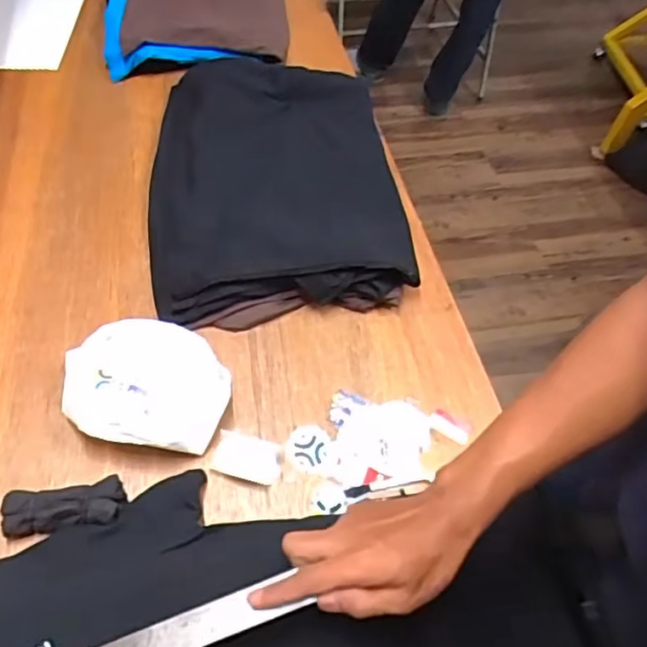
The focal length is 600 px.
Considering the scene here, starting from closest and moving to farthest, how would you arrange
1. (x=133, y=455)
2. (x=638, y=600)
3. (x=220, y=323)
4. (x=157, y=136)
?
(x=638, y=600) → (x=133, y=455) → (x=220, y=323) → (x=157, y=136)

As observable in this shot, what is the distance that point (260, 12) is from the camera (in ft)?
5.112

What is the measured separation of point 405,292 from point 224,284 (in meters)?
0.262

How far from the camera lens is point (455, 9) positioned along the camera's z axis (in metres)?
2.535

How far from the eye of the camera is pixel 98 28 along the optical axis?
1.200 m

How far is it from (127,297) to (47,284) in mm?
135

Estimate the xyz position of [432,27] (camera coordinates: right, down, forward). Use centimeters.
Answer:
(47.7, -129.7, 255.5)

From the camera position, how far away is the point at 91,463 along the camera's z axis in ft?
2.298

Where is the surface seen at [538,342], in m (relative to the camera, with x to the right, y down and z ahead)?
(0.611, 0.048, 1.793)

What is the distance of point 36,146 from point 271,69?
446mm

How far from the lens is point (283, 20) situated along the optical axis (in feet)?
5.307

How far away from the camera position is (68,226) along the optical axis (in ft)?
2.961

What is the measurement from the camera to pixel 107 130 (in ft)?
3.257

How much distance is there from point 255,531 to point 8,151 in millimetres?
795

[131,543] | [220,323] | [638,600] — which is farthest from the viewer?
[220,323]

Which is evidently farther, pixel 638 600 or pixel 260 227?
pixel 260 227

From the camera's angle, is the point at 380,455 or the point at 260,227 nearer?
the point at 380,455

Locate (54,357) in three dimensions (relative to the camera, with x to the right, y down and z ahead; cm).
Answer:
(-35.6, 4.5, 76.7)

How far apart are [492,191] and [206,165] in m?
1.455

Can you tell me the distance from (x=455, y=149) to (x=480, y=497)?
1965 mm

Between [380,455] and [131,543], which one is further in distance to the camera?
[380,455]

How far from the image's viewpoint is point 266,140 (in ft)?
3.308

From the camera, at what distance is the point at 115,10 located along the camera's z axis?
123.6 cm
